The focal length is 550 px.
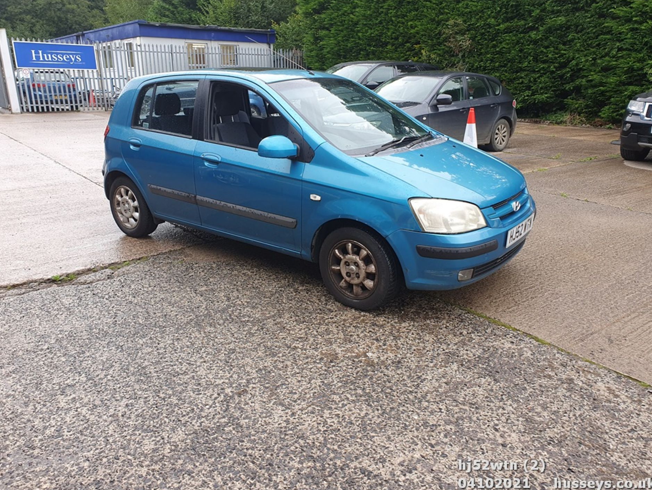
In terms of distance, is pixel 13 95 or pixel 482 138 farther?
pixel 13 95

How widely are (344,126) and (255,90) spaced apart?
2.56 feet

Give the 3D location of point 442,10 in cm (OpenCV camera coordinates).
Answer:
(314, -634, 1493)

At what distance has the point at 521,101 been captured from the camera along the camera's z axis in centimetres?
1402

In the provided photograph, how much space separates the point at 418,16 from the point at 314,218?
44.9 ft

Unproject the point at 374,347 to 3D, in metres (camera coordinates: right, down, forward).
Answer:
(0.29, 0.61, 3.30)

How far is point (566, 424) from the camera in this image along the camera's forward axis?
2560 mm

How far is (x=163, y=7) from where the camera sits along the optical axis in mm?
41886

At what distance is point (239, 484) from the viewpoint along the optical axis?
7.16ft

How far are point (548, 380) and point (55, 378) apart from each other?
250 cm

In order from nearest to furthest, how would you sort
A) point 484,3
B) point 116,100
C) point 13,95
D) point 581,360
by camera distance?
1. point 581,360
2. point 116,100
3. point 484,3
4. point 13,95

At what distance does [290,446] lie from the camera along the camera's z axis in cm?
244

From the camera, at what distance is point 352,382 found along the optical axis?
2.95 metres

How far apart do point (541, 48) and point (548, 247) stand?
1007cm

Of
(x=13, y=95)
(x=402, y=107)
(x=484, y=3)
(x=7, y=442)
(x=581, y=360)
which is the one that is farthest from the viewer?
(x=13, y=95)

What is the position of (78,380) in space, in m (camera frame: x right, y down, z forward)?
(-1.21, 0.66, 2.72)

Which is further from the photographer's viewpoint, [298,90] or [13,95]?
[13,95]

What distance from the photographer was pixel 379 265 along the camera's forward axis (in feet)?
11.7

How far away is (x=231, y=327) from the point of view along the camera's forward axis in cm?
352

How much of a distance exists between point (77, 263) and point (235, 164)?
160 centimetres

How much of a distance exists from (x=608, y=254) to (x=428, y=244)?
1653mm

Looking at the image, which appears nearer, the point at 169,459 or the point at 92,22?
the point at 169,459

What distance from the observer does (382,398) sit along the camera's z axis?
280 centimetres
